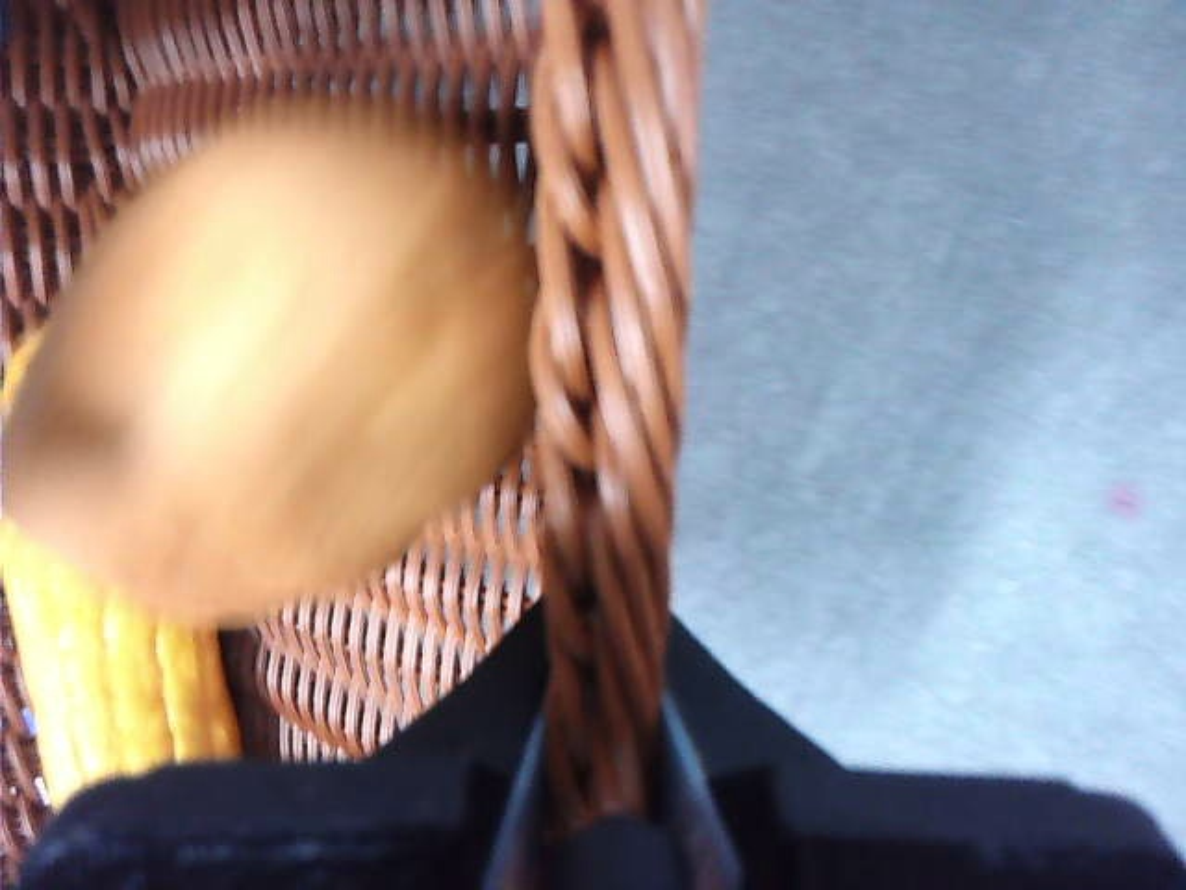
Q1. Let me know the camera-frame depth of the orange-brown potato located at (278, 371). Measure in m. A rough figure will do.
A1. about 0.14 m

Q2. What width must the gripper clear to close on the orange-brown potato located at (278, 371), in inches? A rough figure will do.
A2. about 3 in

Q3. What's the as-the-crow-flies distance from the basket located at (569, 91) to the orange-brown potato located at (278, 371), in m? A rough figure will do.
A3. about 0.08 m

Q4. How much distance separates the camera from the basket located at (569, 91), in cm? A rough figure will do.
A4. about 8 cm

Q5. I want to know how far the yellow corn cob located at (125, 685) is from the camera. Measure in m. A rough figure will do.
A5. about 0.19 m

